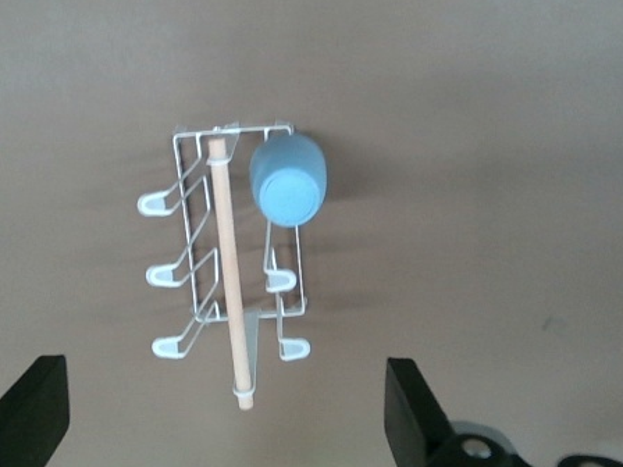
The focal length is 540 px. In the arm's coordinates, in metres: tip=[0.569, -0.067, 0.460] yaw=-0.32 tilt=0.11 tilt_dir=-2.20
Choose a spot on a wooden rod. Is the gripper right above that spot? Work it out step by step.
Wooden rod: at (220, 160)
Spot straight below the gripper: (259, 192)
Offset right in the image ≈ -0.031 m
Offset up in the image ≈ 0.031 m
Image right, in the arm's axes = (cos(yaw), sin(yaw)) = (cos(-0.32), sin(-0.32)) = (0.949, -0.315)
Image up, in the arm's axes = (-sin(yaw), cos(yaw)) = (0.315, 0.949)
Move = offset right · image right + offset up · image up = -0.031 · (0.949, -0.315) + 0.031 · (0.315, 0.949) = (-0.020, 0.039) m
Goal = tip + move = (0.569, -0.067) + (-0.020, 0.039) = (0.549, -0.028) m
Distance to move = √((-0.020)² + 0.039²) = 0.044 m
Lined up (within 0.02 m)? 0.044 ≥ 0.02, so no
